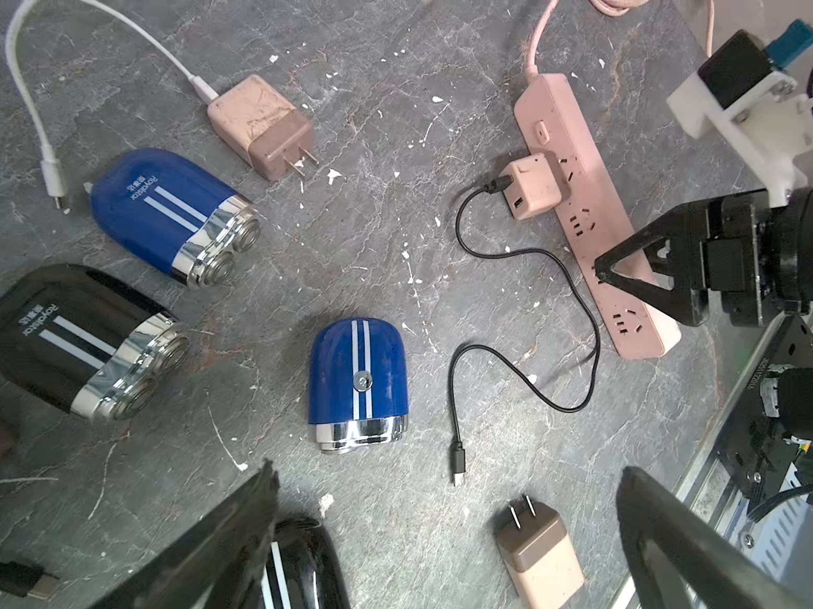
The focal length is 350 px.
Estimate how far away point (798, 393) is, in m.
0.31
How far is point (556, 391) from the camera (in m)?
0.27
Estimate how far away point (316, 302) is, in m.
0.22
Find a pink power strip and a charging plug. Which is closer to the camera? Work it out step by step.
Pink power strip: at (592, 214), depth ≈ 27.3 cm
Charging plug: at (257, 121), depth ≈ 20.8 cm
Depths: 20.8 < 27.3
Closer to the camera: charging plug
